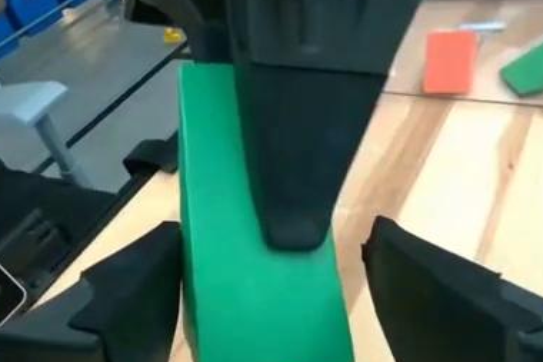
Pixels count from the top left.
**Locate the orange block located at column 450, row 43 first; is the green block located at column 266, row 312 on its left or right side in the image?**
Left

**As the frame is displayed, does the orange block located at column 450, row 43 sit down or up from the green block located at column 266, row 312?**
Up

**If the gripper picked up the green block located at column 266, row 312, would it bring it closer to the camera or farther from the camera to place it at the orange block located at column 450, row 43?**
Farther

